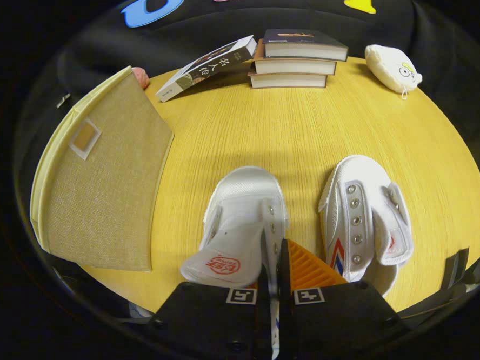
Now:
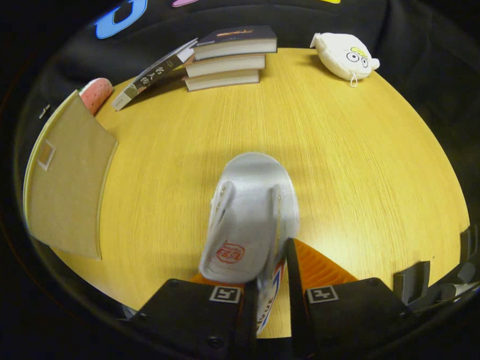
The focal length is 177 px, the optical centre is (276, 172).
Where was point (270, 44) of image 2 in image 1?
[341, 52]
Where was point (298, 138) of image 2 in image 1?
[376, 145]
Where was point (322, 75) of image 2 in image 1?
[376, 86]
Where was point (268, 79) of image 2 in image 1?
[332, 85]
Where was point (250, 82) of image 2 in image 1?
[316, 86]
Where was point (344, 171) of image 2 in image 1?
[414, 176]
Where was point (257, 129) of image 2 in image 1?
[338, 133]
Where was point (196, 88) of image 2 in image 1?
[261, 86]
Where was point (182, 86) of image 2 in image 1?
[245, 82]
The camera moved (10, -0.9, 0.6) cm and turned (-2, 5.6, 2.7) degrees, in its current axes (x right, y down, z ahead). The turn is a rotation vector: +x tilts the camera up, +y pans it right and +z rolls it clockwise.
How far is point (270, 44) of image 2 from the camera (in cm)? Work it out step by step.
In image 1: (341, 52)
Lens distortion: too large to triangulate
Depth by eye ≈ 24.7 cm
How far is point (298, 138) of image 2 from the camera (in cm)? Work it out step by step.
In image 1: (376, 145)
Lens distortion: too large to triangulate
Depth by eye ≈ 25.9 cm
